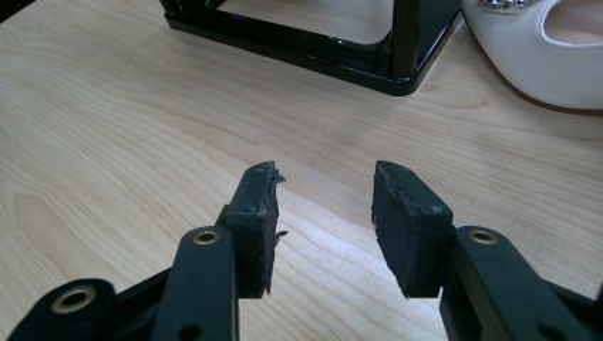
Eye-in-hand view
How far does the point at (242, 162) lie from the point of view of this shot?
21.0 centimeters
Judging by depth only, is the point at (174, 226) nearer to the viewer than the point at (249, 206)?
No
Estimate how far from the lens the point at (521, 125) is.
18.3 centimeters
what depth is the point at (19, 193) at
23.9 centimeters
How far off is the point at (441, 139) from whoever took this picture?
18.9 centimeters
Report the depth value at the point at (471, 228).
7.2 centimeters
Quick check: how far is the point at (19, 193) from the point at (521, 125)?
35.9 centimeters
